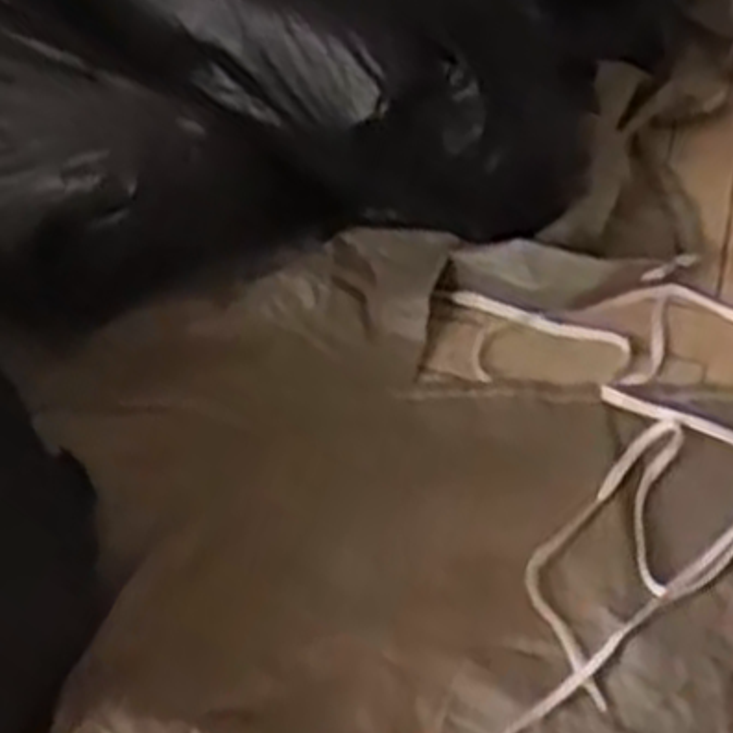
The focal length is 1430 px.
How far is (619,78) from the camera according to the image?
1.334m

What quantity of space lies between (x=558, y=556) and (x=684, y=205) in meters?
0.459

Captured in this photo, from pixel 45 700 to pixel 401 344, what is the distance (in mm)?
455

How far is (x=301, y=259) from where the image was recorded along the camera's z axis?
1.210 meters

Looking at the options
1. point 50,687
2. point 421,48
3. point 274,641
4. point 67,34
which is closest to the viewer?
point 50,687

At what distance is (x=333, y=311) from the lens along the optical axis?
119.1 centimetres

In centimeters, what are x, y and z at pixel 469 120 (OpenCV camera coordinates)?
(7.7, -18.3, 106.9)

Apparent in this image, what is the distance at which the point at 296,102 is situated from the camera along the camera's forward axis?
1083mm

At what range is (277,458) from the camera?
3.605 feet

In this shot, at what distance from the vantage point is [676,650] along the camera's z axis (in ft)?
3.177

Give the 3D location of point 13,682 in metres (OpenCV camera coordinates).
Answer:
(-0.206, 0.185, 0.832)

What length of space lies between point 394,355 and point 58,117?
0.332m

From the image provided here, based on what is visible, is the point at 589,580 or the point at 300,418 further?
the point at 300,418

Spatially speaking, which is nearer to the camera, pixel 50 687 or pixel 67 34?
pixel 50 687

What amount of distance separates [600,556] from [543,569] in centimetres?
4.1

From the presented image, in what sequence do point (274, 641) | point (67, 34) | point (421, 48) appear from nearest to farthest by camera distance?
1. point (274, 641)
2. point (421, 48)
3. point (67, 34)

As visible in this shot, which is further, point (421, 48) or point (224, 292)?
point (224, 292)

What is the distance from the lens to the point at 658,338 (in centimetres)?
118.9

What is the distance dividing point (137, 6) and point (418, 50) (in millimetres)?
230

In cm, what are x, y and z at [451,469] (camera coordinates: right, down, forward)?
(6.4, 7.8, 108.8)

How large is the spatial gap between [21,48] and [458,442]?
475 mm

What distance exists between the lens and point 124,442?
111.7 cm

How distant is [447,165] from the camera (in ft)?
3.727
